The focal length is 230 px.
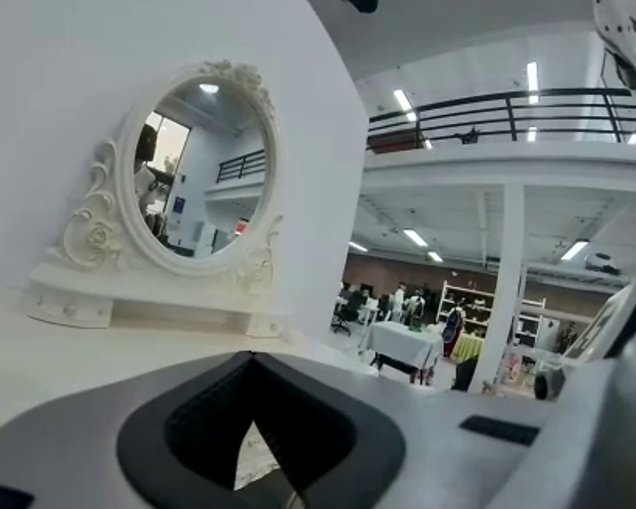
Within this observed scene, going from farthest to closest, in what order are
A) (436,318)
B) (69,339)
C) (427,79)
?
(436,318) → (427,79) → (69,339)

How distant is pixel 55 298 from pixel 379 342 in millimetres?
2521

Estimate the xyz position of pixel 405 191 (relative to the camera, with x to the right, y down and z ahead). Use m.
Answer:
(1.367, -0.939, 3.612)

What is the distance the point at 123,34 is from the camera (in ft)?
1.12

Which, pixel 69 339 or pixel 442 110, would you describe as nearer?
pixel 69 339

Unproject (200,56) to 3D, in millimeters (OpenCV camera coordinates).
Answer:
(-321, -612, 520)

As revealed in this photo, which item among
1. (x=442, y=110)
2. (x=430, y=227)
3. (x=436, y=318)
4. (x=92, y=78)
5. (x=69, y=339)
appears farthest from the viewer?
(x=436, y=318)

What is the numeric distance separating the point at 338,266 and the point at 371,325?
1.47 m

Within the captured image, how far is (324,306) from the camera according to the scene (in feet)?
4.00

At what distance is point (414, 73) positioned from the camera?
372.4 centimetres

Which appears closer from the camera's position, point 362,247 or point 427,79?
point 427,79

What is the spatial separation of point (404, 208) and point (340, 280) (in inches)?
152.75

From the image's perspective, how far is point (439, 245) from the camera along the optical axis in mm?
5458

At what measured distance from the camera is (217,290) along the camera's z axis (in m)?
0.68

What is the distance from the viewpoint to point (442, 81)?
3657 mm

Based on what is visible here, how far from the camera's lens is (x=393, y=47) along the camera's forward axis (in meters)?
3.27

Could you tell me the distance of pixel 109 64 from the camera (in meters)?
0.34

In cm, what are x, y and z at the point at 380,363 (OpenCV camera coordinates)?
(69.7, 114.9, 246.5)

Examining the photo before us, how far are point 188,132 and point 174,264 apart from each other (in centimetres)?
40.4

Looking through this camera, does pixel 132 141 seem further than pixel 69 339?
Yes

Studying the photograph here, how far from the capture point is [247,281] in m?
0.77

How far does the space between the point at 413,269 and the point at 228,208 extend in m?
5.71

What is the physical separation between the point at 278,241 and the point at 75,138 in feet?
2.34
